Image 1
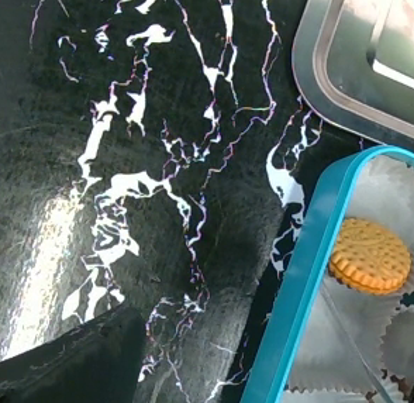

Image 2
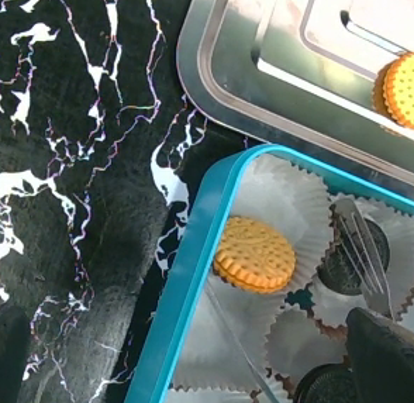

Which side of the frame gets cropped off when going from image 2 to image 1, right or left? right
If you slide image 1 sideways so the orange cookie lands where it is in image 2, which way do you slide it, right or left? left
